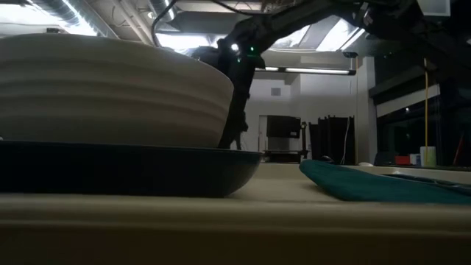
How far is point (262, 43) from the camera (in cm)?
47.7
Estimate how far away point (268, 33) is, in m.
0.46
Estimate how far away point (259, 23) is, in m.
0.47
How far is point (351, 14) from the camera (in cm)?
48.1
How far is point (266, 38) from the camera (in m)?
0.47
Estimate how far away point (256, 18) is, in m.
0.47
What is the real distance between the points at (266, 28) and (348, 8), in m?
0.17
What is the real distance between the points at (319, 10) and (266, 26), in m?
0.10
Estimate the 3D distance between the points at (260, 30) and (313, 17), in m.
0.10
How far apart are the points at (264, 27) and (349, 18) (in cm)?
17.6
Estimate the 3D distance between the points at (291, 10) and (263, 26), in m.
0.06
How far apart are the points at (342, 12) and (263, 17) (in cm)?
15.8
